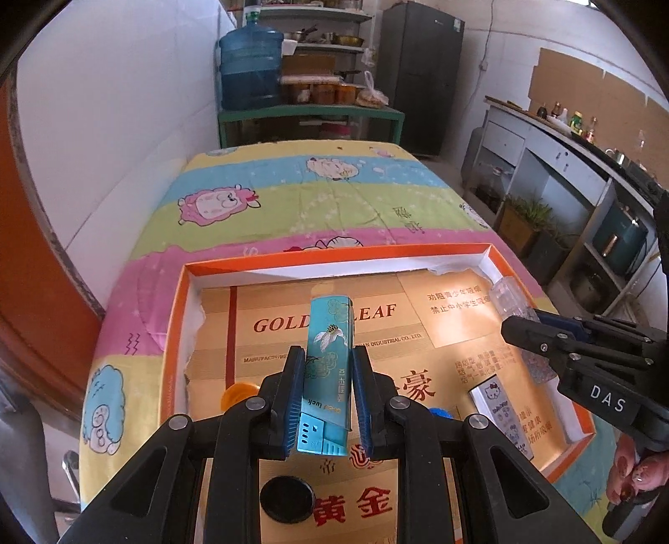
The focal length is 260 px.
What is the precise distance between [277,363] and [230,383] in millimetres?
36

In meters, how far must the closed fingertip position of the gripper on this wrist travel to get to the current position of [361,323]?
0.072

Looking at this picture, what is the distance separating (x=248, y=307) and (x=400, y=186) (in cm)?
31.1

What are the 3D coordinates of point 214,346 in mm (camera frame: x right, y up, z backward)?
(-85, -44, -173)

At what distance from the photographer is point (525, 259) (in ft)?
3.568

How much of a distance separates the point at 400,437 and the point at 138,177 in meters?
0.404

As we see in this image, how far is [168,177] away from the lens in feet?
1.234

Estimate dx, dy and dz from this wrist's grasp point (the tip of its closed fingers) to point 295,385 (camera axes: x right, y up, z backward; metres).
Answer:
(-0.013, -0.003, 0.037)

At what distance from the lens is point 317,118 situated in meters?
1.629

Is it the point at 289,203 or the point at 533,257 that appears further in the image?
the point at 533,257

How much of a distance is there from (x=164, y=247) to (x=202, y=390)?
184 millimetres

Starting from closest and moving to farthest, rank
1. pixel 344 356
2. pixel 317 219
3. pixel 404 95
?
pixel 344 356
pixel 317 219
pixel 404 95

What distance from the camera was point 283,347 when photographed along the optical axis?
178 mm

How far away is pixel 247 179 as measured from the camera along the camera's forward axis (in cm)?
36.7

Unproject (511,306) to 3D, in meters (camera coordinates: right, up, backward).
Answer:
(0.125, -0.013, -0.146)

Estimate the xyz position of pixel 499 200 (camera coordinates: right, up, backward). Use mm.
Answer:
(1001, 509, -1219)

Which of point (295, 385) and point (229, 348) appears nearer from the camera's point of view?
point (295, 385)

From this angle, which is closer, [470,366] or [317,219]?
[470,366]

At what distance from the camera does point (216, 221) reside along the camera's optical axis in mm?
284

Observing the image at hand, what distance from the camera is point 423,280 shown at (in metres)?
0.235

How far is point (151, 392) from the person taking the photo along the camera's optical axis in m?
0.143

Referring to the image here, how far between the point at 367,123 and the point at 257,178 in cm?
222.2

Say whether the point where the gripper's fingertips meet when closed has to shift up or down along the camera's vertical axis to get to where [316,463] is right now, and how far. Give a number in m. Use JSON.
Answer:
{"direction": "down", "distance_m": 0.069}

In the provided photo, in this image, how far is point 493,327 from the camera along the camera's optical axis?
0.200m

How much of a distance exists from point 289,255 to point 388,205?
0.191 metres

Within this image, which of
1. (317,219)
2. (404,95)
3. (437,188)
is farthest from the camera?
(404,95)

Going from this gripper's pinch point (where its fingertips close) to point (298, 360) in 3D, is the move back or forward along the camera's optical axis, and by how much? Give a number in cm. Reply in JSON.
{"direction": "back", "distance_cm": 2.2}
